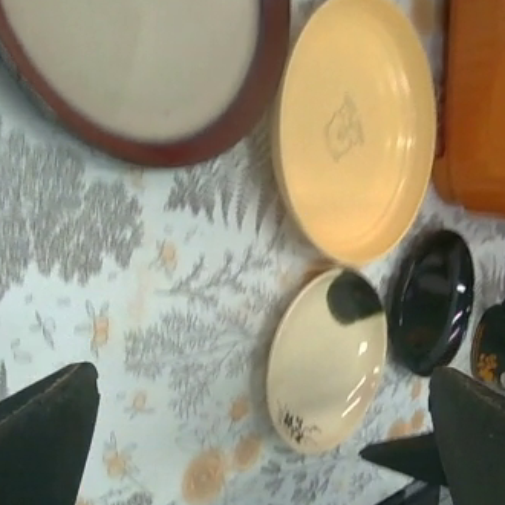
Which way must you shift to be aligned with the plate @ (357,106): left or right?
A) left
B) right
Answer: B
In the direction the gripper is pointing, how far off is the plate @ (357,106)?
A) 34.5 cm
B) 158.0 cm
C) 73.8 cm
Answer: A
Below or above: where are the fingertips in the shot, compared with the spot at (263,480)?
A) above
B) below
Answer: A
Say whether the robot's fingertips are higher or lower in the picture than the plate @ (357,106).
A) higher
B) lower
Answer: B
